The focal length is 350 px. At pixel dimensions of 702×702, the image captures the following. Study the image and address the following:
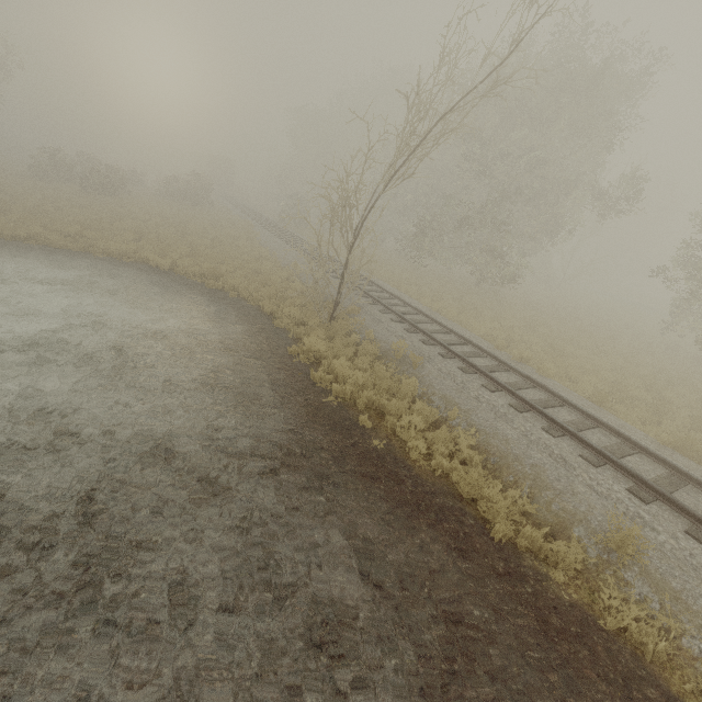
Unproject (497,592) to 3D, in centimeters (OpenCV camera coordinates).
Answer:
(220, 363, 527)

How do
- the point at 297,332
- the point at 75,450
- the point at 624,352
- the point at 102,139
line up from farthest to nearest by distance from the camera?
the point at 102,139 > the point at 624,352 > the point at 297,332 > the point at 75,450

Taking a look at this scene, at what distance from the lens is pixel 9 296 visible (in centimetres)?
1061

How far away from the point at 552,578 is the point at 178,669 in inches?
214

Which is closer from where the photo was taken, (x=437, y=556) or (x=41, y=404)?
(x=437, y=556)

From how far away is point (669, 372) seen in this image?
16.8 metres

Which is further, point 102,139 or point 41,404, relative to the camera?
point 102,139

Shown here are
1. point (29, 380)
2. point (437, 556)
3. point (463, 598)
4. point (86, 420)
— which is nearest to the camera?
point (463, 598)

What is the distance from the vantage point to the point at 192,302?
13148mm

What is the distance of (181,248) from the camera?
18.0m

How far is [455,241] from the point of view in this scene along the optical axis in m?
25.9

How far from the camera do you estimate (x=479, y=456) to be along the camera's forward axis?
7586 mm

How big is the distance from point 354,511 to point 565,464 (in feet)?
15.8

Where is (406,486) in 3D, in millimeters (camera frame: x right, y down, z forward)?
(1079, 2640, 6840)

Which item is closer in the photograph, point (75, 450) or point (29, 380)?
point (75, 450)

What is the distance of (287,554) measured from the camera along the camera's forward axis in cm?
516

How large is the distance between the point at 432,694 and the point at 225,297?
13.4m

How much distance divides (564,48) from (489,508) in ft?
80.8

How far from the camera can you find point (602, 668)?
4617mm

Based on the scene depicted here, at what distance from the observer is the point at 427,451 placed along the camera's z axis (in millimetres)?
7379
